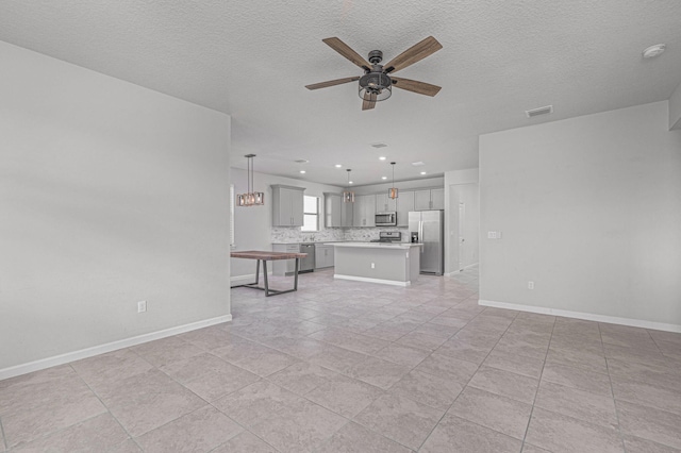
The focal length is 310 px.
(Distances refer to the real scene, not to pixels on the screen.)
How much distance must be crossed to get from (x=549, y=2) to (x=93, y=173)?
401 cm

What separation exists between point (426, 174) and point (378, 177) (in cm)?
132

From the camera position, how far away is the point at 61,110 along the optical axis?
9.30ft

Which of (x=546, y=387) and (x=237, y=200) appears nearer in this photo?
(x=546, y=387)

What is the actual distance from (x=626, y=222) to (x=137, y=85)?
5.96 meters

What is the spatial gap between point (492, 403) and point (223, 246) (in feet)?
11.0

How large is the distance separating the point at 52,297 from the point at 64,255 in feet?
1.22

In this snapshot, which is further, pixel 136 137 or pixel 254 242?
pixel 254 242

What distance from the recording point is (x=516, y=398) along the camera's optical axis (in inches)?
88.5

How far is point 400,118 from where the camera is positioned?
14.0ft

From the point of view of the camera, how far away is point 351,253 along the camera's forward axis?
752 cm

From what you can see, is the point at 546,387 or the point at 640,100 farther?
the point at 640,100

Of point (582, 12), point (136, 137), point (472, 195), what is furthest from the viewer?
point (472, 195)

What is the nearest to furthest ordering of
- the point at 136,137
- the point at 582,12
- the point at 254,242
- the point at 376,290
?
1. the point at 582,12
2. the point at 136,137
3. the point at 376,290
4. the point at 254,242

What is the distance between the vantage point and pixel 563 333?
363cm

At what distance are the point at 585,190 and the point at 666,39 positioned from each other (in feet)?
6.88

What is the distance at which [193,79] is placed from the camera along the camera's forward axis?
3.16 meters

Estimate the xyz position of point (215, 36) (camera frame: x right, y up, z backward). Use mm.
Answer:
(-978, 1486, -2451)

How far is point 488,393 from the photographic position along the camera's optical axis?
2301 millimetres

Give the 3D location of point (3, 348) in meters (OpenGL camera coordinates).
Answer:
(-2.73, -0.99, -2.54)

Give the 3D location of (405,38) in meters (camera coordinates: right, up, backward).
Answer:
(0.51, 1.47, -2.45)

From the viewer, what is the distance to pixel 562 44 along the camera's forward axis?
8.36 feet

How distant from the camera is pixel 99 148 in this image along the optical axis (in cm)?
305
